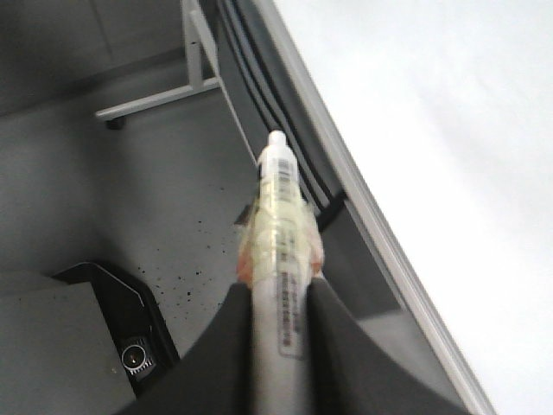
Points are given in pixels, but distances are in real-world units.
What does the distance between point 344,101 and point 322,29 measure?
0.214 ft

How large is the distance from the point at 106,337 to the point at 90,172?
511 mm

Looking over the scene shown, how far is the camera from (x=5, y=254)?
1.109 metres

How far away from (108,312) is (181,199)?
36.5 cm

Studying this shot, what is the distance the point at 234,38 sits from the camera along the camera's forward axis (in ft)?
2.034

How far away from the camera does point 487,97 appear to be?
0.921ft

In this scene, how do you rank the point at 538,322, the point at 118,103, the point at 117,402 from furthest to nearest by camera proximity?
1. the point at 118,103
2. the point at 117,402
3. the point at 538,322

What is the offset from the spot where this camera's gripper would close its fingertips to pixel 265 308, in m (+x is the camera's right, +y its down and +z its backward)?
(-0.004, -0.007, 0.021)

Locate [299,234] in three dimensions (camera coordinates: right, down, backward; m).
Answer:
(0.005, 0.010, -0.118)

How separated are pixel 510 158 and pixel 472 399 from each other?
0.175 meters

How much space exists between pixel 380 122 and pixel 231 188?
0.917 meters

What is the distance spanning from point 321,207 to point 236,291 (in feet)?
1.423

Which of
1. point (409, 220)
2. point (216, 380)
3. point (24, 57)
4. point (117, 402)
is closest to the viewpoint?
point (216, 380)

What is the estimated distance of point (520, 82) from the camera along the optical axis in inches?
10.50

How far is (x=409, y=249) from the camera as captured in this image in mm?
333

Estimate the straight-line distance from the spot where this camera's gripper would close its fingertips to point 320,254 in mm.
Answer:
20

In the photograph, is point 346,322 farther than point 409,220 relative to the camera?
No

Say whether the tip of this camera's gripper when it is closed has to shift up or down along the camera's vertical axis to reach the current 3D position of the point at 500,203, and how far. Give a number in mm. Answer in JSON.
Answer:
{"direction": "up", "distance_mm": 28}

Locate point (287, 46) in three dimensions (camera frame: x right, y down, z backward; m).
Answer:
(0.007, -0.139, -0.388)

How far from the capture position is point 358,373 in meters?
0.072

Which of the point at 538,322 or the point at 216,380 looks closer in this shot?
the point at 216,380

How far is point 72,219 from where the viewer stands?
3.798ft

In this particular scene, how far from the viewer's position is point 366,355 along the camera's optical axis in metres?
0.078

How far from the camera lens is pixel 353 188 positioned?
0.356 m

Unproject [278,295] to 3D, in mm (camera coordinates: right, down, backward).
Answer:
(0, 22, -98)

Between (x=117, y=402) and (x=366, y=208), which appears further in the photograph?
(x=117, y=402)

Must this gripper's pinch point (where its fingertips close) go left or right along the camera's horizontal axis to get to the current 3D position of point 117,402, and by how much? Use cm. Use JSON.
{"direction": "left", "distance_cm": 29.6}
